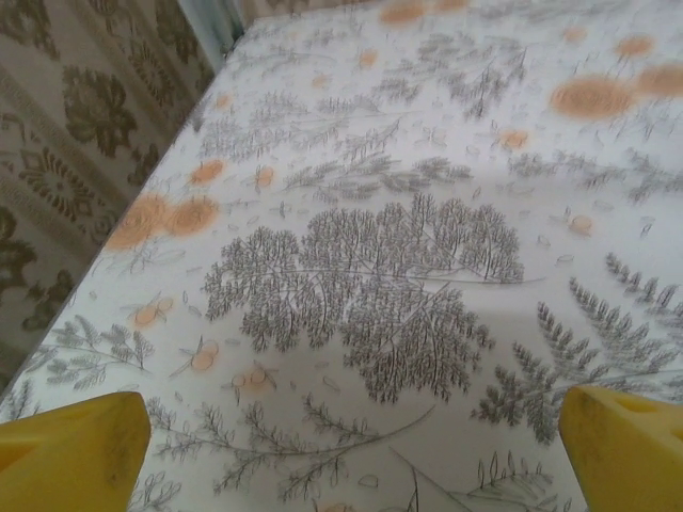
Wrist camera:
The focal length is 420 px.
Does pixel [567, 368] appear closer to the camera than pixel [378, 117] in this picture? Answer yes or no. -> yes
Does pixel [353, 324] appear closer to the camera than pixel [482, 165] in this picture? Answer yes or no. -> yes
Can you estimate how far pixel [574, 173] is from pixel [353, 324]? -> approximately 13.2 cm
